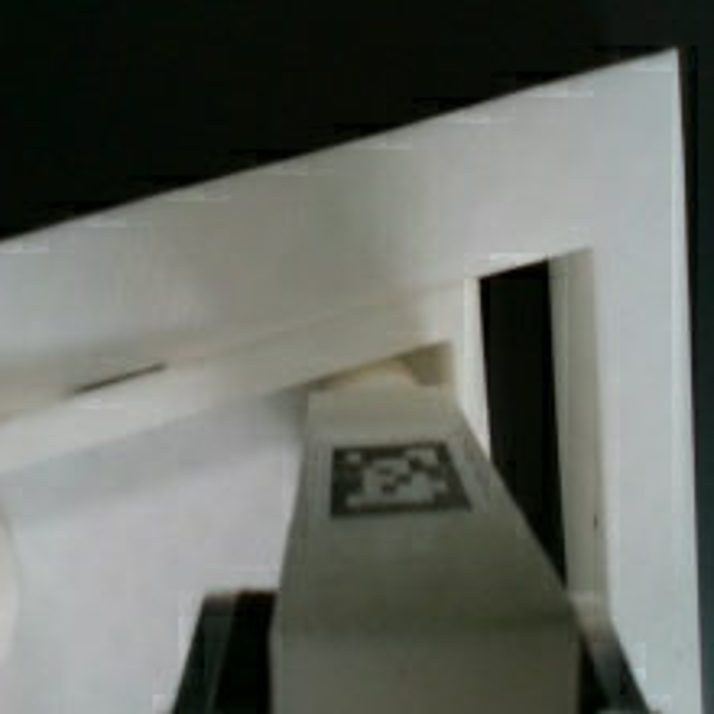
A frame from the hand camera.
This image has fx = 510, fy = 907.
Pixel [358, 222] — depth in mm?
about 108 mm
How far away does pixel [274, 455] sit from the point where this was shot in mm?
about 137 mm
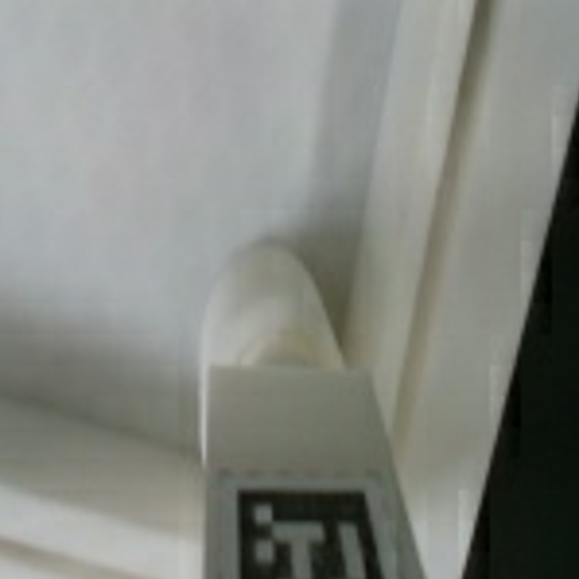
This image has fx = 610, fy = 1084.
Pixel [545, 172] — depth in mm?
about 129 mm
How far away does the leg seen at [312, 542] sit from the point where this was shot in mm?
about 86 mm
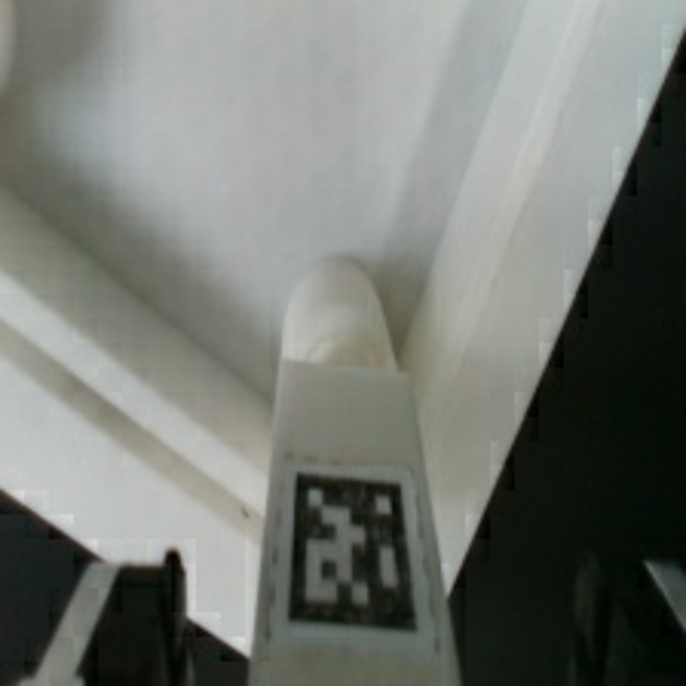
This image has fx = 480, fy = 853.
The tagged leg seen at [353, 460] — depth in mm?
about 91 mm
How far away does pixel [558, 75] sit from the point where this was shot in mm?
about 112 mm
